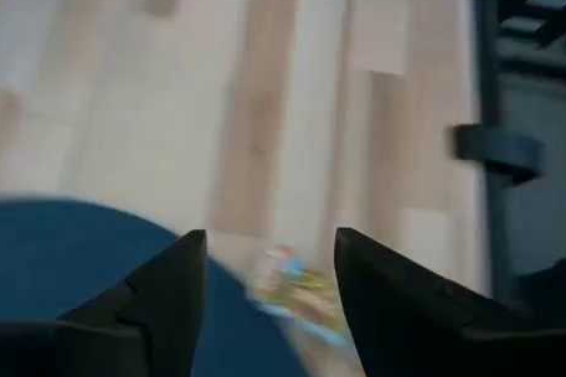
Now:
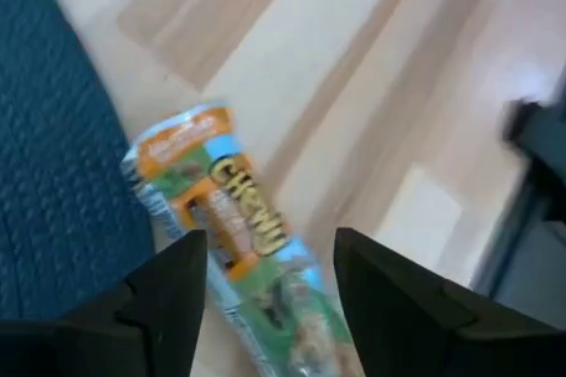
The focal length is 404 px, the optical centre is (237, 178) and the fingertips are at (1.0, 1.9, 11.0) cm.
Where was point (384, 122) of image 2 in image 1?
[371, 195]
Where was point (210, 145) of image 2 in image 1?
[287, 269]
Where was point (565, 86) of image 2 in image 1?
[479, 106]
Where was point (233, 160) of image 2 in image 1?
[303, 269]
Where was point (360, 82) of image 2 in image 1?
[345, 180]
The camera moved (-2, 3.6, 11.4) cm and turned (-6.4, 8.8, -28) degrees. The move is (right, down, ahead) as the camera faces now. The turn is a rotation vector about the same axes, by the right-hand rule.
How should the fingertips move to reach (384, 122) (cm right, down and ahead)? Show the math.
In image 1: (371, 195)
Lens distortion: small
With the camera's turn undone = (371, 195) rotated by (6.4, -8.8, 28) degrees = (295, 196)
Parallax in x = 295 - 384 = -89 px
Pixels from centre = 295 - 237 = 58 px
Depth = (focal length * move right - pixels from centre * move ahead) / parallax = (404 * (-2) - 58 * 11.4) / (-89) = (-808 - 661.2) / (-89) = -1469.2 / (-89) = 16.5 cm
Right of the camera = (x - centre x) * depth / focal length = (384 - 237) * 16.5 / 404 = 6.0 cm
Down from the camera = (y - centre y) * depth / focal length = (122 - 178) * 16.5 / 404 = -2.3 cm
From the fingertips = (right, down, depth) - fingertips = (6.0, -2.3, 16.5) - (1.0, 1.9, 11.0) = (5.0, -4.2, 5.5) cm
Would the fingertips close on that exact spot? no
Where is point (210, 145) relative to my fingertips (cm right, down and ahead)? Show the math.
In image 1: (287, 269)
Lens distortion: small
With the camera's turn undone = (287, 269) rotated by (6.4, -8.8, 28) degrees = (190, 222)
Parallax in y = 222 - 145 = 77 px
Pixels from centre = 222 - 178 = 44 px
Depth = (focal length * move down - pixels from centre * move ahead) / parallax = (404 * 3.6 - 44 * 11.4) / 77 = (1454.4 - 501.6) / 77 = 952.8 / 77 = 12.4 cm
Right of the camera = (x - centre x) * depth / focal length = (210 - 237) * 12.4 / 404 = -0.8 cm
Down from the camera = (y - centre y) * depth / focal length = (145 - 178) * 12.4 / 404 = -1.0 cm
From the fingertips = (right, down, depth) - fingertips = (-0.8, -1.0, 12.4) - (1.0, 1.9, 11.0) = (-1.8, -2.9, 1.4) cm
Would the fingertips close on that exact spot? no
